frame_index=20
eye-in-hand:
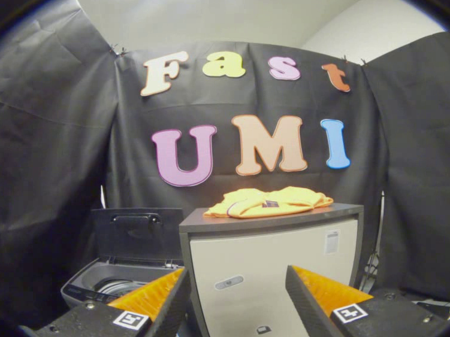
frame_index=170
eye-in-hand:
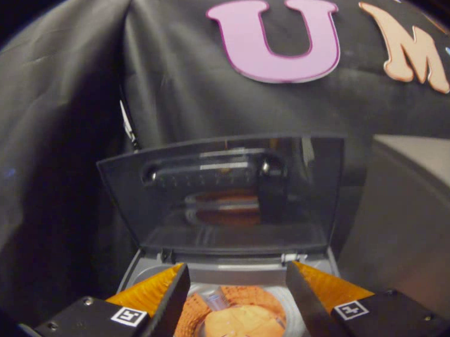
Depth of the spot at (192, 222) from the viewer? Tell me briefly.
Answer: Roughly 31.2 cm.
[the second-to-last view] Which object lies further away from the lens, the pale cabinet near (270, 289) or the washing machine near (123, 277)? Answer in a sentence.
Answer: The more distant is the washing machine.
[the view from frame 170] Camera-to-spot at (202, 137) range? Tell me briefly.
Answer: 48.7 cm.
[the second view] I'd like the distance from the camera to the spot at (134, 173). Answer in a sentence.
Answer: It's about 27.9 cm away.
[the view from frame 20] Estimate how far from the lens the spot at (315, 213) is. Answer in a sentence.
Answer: The spot at (315, 213) sits about 34.4 cm away.
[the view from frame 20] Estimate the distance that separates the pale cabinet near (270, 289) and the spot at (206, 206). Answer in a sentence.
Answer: They're about 57.7 cm apart.
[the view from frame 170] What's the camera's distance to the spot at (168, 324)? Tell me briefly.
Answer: About 7.1 cm from the camera.
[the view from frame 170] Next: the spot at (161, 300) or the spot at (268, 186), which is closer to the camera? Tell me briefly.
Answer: Looks like the spot at (161, 300).
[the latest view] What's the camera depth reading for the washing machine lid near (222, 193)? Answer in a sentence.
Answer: Its depth is about 27.5 cm.
